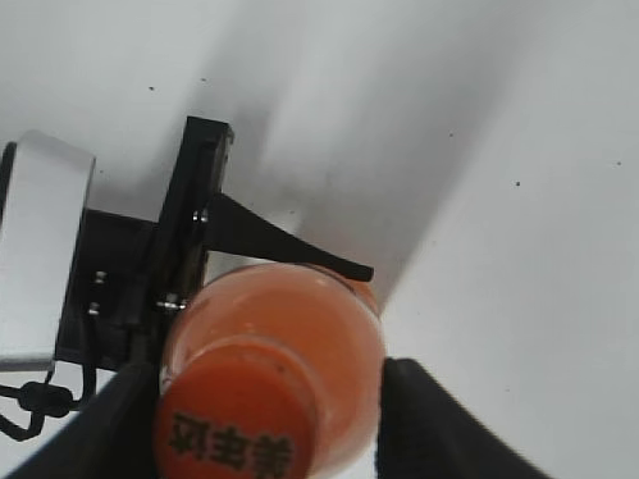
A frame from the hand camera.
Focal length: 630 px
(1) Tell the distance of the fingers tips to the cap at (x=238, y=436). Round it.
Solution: 2 centimetres
